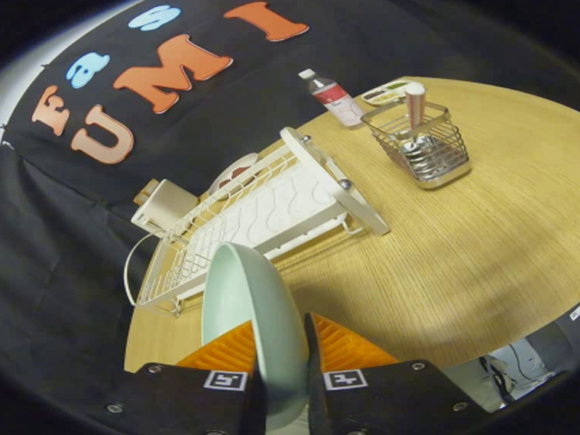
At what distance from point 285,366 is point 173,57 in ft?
2.729

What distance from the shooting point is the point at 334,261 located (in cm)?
28.0

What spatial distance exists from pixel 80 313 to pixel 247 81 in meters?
1.157

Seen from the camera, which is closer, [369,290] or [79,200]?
[369,290]

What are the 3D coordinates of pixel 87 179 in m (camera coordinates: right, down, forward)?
(-0.843, -0.202, 0.786)

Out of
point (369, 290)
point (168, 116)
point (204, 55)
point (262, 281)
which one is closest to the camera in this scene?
point (262, 281)

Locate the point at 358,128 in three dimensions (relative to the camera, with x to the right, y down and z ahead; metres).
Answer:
(0.127, -0.188, 0.424)

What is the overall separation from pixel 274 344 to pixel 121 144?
93.5 centimetres

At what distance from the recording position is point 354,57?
577mm

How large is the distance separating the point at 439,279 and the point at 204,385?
20.2 centimetres

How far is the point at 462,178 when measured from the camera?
0.731ft

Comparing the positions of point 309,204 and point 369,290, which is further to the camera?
point 309,204

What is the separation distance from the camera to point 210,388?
61mm

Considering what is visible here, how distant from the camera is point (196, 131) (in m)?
0.723

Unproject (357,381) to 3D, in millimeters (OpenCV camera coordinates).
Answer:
(24, 64, 66)

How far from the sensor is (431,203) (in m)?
0.236

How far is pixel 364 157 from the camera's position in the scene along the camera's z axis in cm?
35.9

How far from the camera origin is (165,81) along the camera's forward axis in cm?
58.4

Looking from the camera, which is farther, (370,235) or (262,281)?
(370,235)

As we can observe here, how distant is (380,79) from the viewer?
62.3 cm

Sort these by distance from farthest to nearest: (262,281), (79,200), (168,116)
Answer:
(79,200) → (168,116) → (262,281)

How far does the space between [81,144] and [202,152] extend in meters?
0.521

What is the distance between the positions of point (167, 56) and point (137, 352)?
97.4 cm
